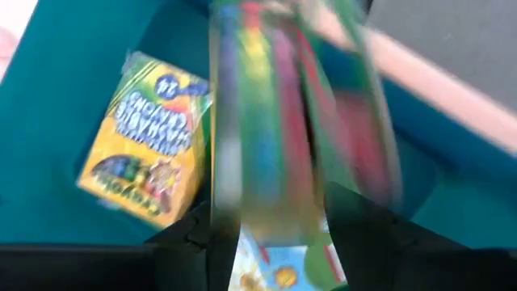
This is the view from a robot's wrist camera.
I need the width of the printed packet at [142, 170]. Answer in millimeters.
About 73 mm
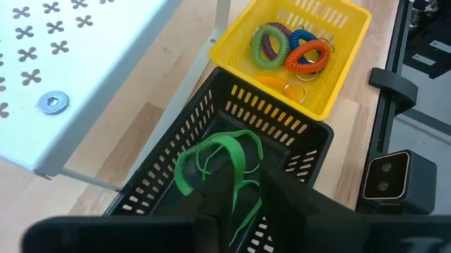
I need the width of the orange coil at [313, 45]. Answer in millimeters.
About 34 mm
